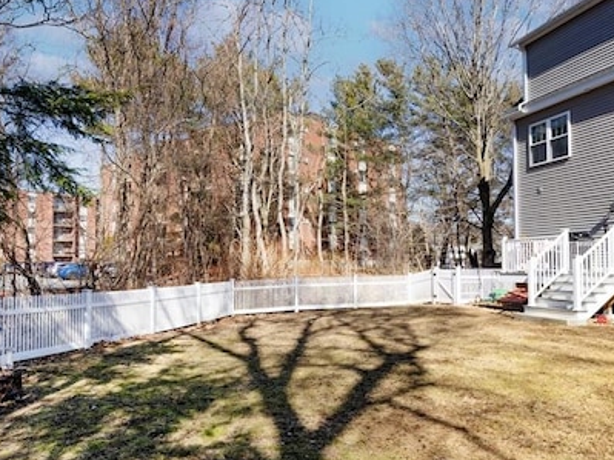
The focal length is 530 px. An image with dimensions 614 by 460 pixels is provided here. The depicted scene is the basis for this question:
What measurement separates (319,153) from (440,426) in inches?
1219

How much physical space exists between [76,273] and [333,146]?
2238 centimetres

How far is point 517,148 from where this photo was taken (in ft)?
58.9

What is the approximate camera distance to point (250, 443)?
15.2ft

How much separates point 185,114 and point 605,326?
13215 millimetres

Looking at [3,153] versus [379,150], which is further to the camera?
[379,150]

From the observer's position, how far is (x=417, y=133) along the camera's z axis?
1381 inches

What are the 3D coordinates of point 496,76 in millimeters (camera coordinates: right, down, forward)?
(8144, -6633, 23609)

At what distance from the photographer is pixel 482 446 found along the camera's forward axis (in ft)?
14.5

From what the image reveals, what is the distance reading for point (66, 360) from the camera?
8.54 metres

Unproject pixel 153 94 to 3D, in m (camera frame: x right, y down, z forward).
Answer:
(-4.10, -3.59, 14.10)

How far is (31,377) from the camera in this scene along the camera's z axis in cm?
734

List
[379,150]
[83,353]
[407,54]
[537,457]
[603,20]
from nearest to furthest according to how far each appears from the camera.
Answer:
[537,457] → [83,353] → [603,20] → [407,54] → [379,150]

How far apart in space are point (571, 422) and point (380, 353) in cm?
386

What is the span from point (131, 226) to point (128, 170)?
1.48 meters

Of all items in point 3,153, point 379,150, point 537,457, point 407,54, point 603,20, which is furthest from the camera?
point 379,150

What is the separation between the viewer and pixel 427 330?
1104 centimetres

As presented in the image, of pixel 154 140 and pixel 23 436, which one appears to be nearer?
pixel 23 436

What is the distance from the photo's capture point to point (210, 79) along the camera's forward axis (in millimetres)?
20646

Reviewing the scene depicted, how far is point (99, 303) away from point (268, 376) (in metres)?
4.39

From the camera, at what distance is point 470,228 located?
3586 cm

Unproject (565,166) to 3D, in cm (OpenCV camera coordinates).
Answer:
(753, -183, 1596)

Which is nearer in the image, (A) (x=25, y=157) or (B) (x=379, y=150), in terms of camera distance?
(A) (x=25, y=157)
